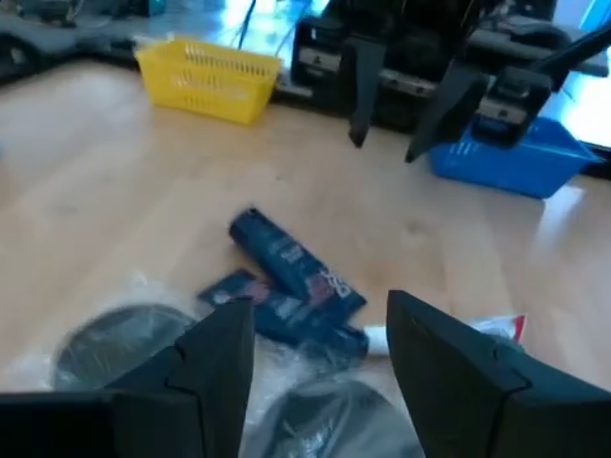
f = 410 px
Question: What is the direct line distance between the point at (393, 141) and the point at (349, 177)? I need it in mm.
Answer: around 126 millimetres

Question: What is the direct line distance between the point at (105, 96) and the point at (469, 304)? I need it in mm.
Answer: around 451 millimetres

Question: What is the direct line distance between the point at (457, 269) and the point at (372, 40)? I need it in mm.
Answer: around 182 millimetres

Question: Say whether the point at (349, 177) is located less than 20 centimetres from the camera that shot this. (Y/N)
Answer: N

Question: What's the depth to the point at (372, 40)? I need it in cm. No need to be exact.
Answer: around 29 centimetres

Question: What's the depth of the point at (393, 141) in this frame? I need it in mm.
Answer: around 513 millimetres

